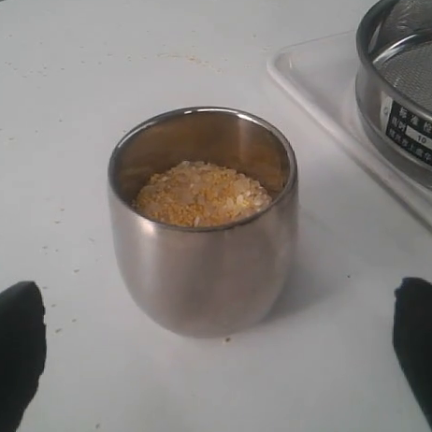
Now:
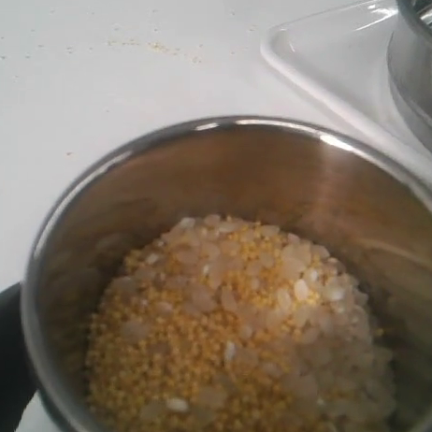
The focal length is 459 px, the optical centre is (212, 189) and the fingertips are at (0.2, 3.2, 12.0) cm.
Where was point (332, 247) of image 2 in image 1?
[262, 182]
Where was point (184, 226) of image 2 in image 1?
[183, 165]
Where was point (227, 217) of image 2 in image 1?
[208, 163]
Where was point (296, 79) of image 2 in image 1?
[288, 88]
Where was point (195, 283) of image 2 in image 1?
[185, 191]
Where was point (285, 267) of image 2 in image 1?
[234, 189]
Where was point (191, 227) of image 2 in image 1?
[187, 165]
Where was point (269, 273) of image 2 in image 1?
[225, 190]
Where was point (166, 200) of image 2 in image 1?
[174, 149]
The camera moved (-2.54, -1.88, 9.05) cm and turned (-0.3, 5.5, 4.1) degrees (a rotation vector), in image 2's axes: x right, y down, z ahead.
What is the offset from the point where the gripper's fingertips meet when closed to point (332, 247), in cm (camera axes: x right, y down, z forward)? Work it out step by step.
In image 1: (262, 182)
Lens distortion: small
With the camera's turn undone = (262, 182) rotated by (0.3, -5.5, -4.1) degrees = (217, 178)
Shift in x = 217 − 332 = -115 px
Pixels from centre = 217 − 212 = 5 px
Depth = (focal length × move right − pixels from centre × move ahead) / shift = (459 × (-2.54) − 5 × 9.05) / (-115) = (-1165.86 − 45.25) / (-115) = -1211.11 / (-115) = 10.5 cm
Right of the camera = (x − centre x) × depth / focal length = (332 − 212) × 10.5 / 459 = 2.7 cm
Down from the camera = (y − centre y) × depth / focal length = (247 − 189) × 10.5 / 459 = 1.3 cm
Offset = (right, down, depth) − fingertips = (2.7, 1.3, 10.5) − (0.2, 3.2, 12.0) = (2.5, -1.9, -1.5) cm
Is that point where the fingertips would close? no
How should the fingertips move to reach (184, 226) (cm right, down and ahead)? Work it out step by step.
In image 1: (183, 165)
Lens distortion: small
With the camera's turn undone = (183, 165) rotated by (0.3, -5.5, -4.1) degrees = (137, 166)
Shift in y = 166 − 226 = -60 px
Pixels from centre = 166 − 189 = -23 px
Depth = (focal length × move down − pixels from centre × move ahead) / shift = (459 × (-1.88) − (-23) × 9.05) / (-60) = (-862.92 − (-208.15)) / (-60) = -654.77 / (-60) = 10.9 cm
Right of the camera = (x − centre x) × depth / focal length = (184 − 212) × 10.9 / 459 = -0.7 cm
Down from the camera = (y − centre y) × depth / focal length = (226 − 189) × 10.9 / 459 = 0.9 cm
Offset = (right, down, depth) − fingertips = (-0.7, 0.9, 10.9) − (0.2, 3.2, 12.0) = (-0.9, -2.3, -1.1) cm
Is that point where the fingertips would close? no
